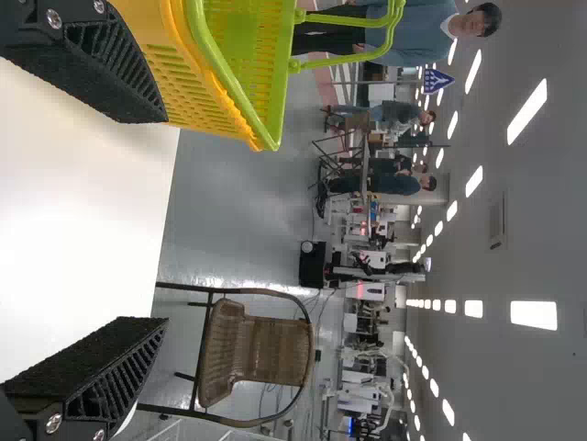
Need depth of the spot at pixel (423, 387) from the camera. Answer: 7.52 meters
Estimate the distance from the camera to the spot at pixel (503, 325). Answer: 4.69 meters
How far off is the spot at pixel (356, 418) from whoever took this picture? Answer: 7.39 meters
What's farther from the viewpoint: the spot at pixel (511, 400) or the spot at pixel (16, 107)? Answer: The spot at pixel (511, 400)
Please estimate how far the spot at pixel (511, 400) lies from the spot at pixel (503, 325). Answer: 0.88 meters
